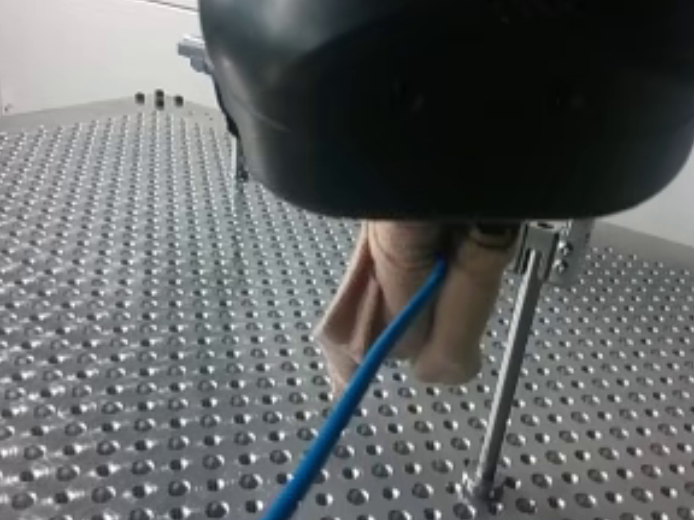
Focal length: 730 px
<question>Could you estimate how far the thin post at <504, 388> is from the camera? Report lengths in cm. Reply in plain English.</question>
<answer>The camera sees the thin post at <504, 388> at a depth of 28.7 centimetres.</answer>
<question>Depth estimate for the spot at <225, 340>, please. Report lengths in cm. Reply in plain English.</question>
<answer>The estimated depth of the spot at <225, 340> from the camera is 40.4 centimetres.</answer>
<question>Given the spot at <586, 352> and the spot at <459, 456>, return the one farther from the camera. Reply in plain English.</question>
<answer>When the spot at <586, 352> and the spot at <459, 456> are compared by camera distance, the farther is the spot at <586, 352>.</answer>
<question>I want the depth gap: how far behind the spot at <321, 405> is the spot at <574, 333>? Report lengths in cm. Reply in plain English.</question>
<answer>Depth-wise, the spot at <574, 333> exceeds the spot at <321, 405> by 9.6 centimetres.</answer>
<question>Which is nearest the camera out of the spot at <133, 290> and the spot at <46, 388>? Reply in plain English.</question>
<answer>In the comparison between the spot at <133, 290> and the spot at <46, 388>, the closer to the camera is the spot at <46, 388>.</answer>
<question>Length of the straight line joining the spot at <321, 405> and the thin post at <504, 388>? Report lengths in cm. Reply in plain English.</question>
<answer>The estimated distance from the thin post at <504, 388> to the spot at <321, 405> is 10.3 centimetres.</answer>
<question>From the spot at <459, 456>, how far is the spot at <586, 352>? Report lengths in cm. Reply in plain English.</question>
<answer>A string stretched from the spot at <459, 456> to the spot at <586, 352> would measure 13.9 centimetres.</answer>
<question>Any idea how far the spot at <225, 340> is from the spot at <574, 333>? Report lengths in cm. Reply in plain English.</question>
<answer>A straight line from the spot at <225, 340> to the spot at <574, 333> would be 21.4 centimetres long.</answer>
